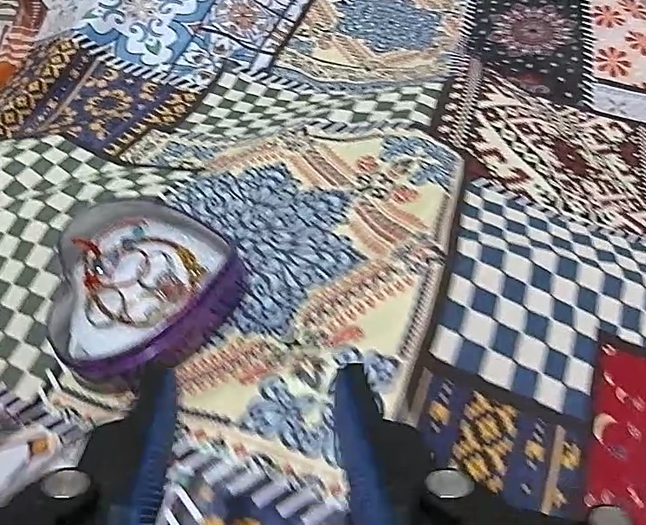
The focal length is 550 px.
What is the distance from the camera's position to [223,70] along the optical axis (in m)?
0.472

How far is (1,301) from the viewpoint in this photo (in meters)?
0.281

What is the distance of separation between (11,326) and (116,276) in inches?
3.00

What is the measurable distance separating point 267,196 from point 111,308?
0.383ft

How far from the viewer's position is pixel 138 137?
0.404 metres

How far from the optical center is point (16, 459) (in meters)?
0.220

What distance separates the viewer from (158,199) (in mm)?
321

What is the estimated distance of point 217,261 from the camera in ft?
0.853

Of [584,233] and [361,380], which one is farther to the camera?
[584,233]

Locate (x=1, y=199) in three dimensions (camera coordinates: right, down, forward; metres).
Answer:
(-0.215, -0.042, 0.321)

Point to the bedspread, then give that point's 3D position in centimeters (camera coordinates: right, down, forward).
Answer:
(575, 280), at (13.4, 1.0, 26.7)

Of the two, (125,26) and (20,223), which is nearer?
(20,223)

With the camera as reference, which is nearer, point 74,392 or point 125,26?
point 74,392

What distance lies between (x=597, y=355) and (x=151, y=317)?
0.715 feet

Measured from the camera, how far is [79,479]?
3.00 inches

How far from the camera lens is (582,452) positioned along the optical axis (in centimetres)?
21.4

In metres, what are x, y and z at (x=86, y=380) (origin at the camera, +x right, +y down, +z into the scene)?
(-0.114, 0.058, 0.245)

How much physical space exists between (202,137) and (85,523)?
37.3cm
